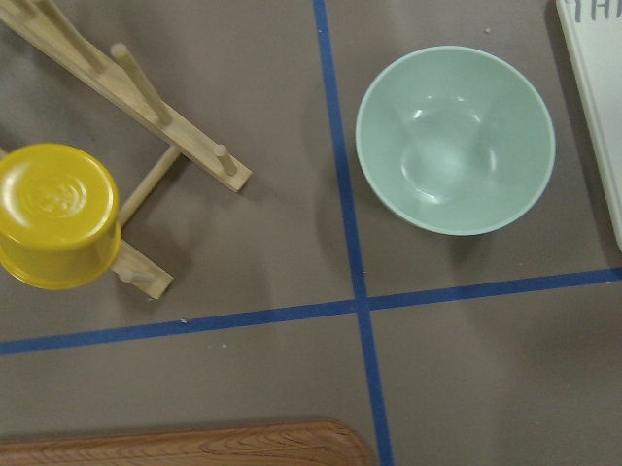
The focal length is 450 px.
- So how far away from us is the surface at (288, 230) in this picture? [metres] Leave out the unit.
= 0.35
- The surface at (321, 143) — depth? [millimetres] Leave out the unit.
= 363
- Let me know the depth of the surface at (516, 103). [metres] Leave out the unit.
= 0.32
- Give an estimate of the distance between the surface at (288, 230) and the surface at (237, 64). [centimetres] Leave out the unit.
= 15
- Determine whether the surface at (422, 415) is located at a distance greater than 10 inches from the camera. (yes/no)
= Yes.
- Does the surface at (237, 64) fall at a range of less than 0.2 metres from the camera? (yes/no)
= No.
